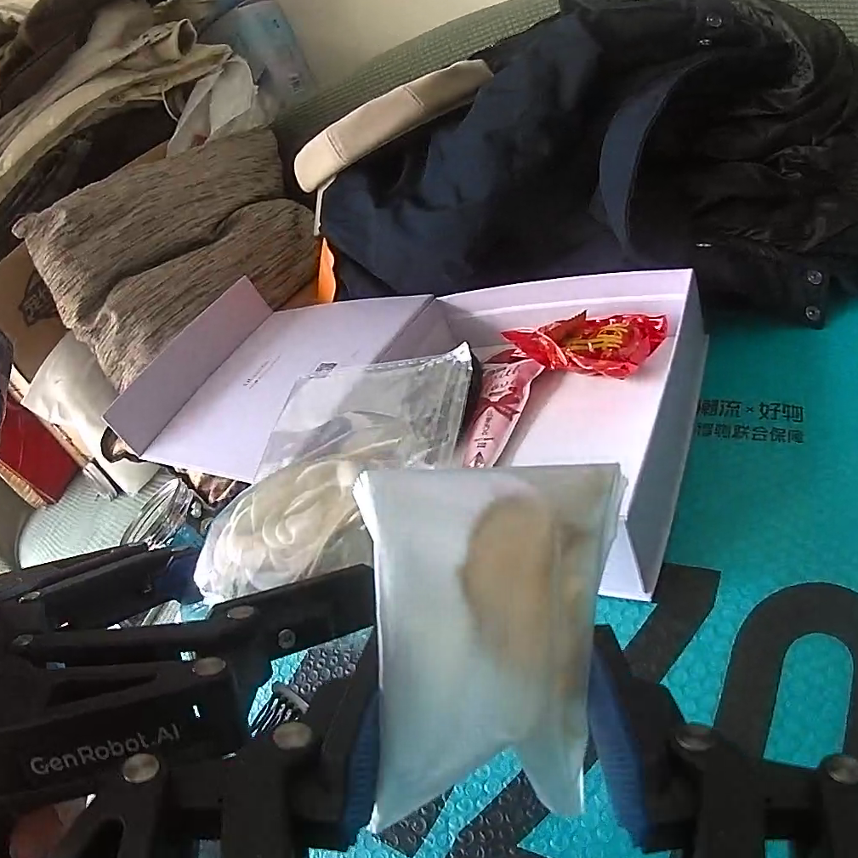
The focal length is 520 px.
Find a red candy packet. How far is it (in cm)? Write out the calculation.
Location: (610, 345)
Edges: (510, 342), (657, 346)
Apparent span = √((657 − 510)² + (346 − 342)²) = 147 px
Actual span ≈ 10.1 cm
Depth = focal length × actual span ÷ apparent span = 520 × 10.1 ÷ 147 = 35.7 cm
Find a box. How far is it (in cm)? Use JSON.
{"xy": [203, 406], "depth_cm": 42.8}
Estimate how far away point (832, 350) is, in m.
0.298
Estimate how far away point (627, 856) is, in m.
0.163
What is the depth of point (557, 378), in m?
0.377
